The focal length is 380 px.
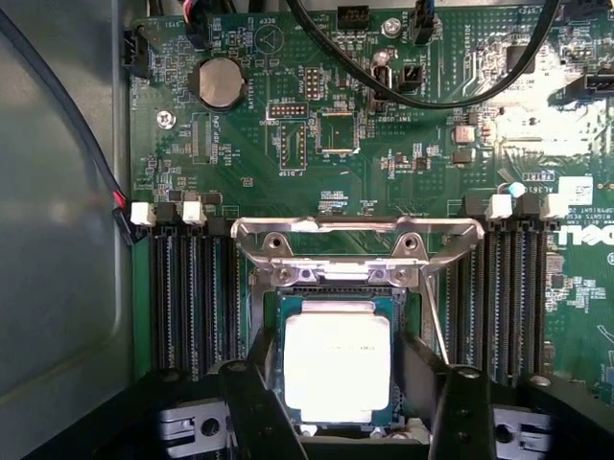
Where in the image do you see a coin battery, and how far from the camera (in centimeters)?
(219, 82), 15.4 centimeters

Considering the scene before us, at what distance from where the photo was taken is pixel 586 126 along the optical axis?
0.493 ft

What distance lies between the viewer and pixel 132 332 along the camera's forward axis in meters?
0.16

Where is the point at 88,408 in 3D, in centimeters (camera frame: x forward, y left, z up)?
(13.9, 8.1, -6.5)

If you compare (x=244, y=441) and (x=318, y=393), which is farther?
(x=318, y=393)

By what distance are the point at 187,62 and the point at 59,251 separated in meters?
0.09

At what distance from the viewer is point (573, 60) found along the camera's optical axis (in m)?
0.15

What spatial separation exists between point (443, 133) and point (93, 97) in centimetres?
13.8

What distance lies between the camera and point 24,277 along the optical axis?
0.11 metres

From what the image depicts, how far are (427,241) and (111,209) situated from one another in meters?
0.13

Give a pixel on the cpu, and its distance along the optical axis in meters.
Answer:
(337, 369), 0.134 meters

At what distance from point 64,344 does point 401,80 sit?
155 mm

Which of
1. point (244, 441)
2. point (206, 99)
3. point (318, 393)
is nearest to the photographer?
point (244, 441)

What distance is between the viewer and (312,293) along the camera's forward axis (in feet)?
0.50

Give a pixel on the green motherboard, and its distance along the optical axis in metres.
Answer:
[402,164], 0.155 metres

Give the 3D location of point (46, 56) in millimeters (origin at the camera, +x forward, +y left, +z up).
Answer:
(117, 82, 56)

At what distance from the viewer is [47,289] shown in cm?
11.9

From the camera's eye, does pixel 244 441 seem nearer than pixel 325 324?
Yes

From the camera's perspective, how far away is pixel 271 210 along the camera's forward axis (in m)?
0.16

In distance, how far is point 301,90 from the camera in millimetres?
157
